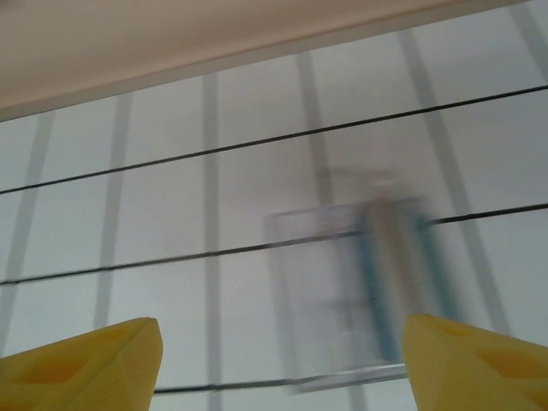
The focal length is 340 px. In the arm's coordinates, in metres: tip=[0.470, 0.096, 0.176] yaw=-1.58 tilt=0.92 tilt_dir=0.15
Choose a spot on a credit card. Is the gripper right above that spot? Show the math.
Credit card: at (401, 265)
Spot straight below the gripper: (328, 353)
Gap right in the image ≈ 0.057 m
Gap up in the image ≈ 0.058 m
Image right, in the arm's axes = (cos(yaw), sin(yaw)) = (cos(-1.58), sin(-1.58)) = (-0.009, -1.000)
Image up, in the arm's axes = (-sin(yaw), cos(yaw)) = (1.000, -0.009)
Move = gap right · image right + gap up · image up = 0.057 · (-0.009, -1.000) + 0.058 · (1.000, -0.009) = (0.057, -0.058) m
New position = tip + move = (0.470, 0.096) + (0.057, -0.058) = (0.527, 0.038) m
Length of the move = √(0.057² + (-0.058)²) = 0.081 m
Lined up (within 0.02 m)? 0.081 ≥ 0.02, so no
